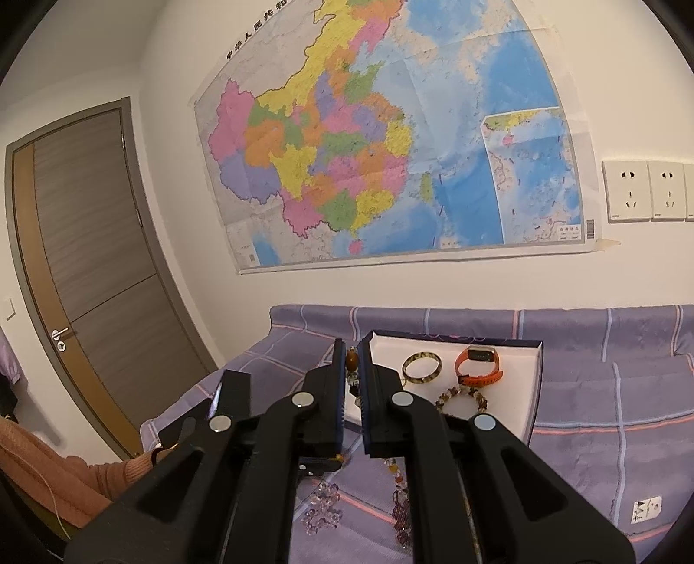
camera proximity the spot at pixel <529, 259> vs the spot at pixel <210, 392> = The spot at pixel <529, 259>
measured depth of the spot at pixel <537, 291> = 347 mm
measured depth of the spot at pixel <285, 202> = 587 mm
